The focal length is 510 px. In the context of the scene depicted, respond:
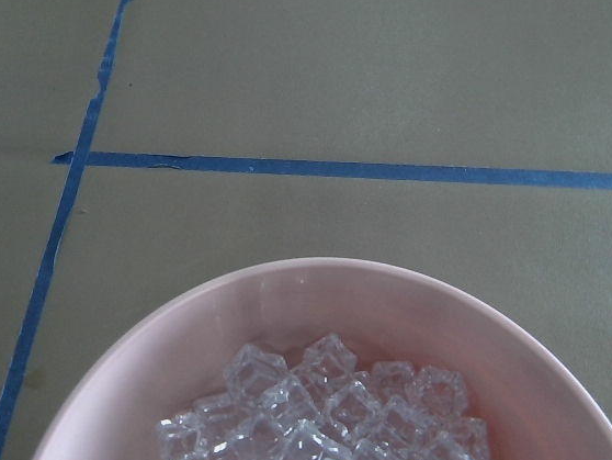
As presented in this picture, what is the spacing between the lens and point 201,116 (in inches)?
13.03

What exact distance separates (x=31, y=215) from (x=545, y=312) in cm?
30.7

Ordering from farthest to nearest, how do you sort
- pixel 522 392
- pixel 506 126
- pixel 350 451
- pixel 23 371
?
pixel 506 126 > pixel 23 371 > pixel 350 451 > pixel 522 392

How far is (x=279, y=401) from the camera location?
21.6 cm

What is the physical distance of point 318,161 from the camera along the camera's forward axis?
31.2cm

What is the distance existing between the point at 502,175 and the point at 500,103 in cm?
5.0

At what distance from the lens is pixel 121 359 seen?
0.180 metres

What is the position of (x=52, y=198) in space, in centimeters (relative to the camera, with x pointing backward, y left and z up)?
(-31.8, 16.1, 2.0)

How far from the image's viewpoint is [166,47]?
1.164ft

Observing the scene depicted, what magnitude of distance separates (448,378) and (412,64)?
209 millimetres

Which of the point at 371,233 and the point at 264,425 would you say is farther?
the point at 371,233

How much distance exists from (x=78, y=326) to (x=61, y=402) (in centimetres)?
4.1

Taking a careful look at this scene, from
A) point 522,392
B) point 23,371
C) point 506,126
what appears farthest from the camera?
point 506,126

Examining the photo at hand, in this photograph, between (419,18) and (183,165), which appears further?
(419,18)

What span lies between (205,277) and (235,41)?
17.0 centimetres

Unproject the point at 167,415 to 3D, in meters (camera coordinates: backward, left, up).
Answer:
(-0.219, 0.061, -0.081)

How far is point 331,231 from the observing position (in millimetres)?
295

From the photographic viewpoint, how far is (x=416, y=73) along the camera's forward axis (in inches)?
13.04

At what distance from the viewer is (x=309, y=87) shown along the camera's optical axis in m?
0.333

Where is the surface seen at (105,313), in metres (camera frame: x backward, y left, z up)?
(-0.287, 0.115, -0.048)

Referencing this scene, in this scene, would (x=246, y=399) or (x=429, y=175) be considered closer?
(x=246, y=399)

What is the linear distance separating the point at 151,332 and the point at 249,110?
18.7 cm

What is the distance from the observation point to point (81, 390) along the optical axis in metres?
0.173
